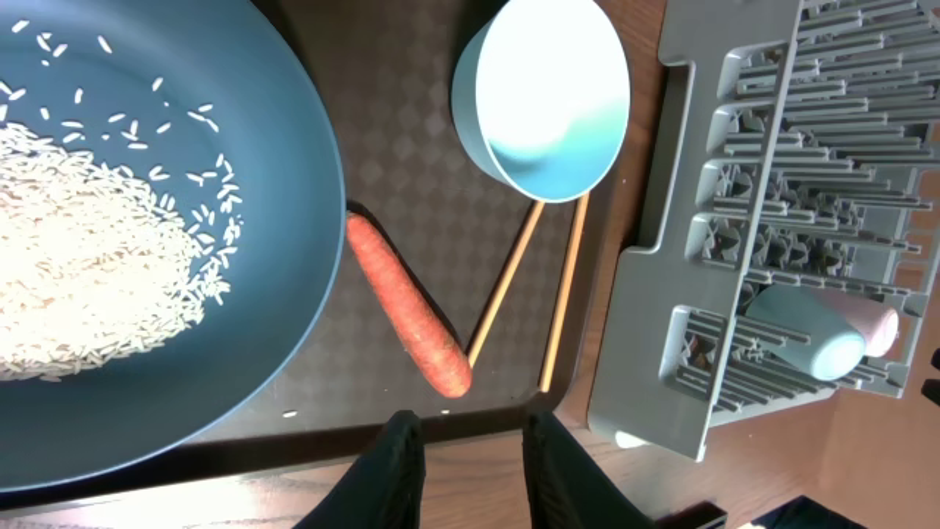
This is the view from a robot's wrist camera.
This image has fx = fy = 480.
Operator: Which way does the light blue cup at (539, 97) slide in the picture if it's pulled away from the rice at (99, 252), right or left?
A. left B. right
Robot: B. right
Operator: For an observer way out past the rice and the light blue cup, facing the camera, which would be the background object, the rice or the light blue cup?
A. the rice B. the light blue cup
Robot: A. the rice
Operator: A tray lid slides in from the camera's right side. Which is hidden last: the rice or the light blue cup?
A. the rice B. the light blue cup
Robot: A. the rice
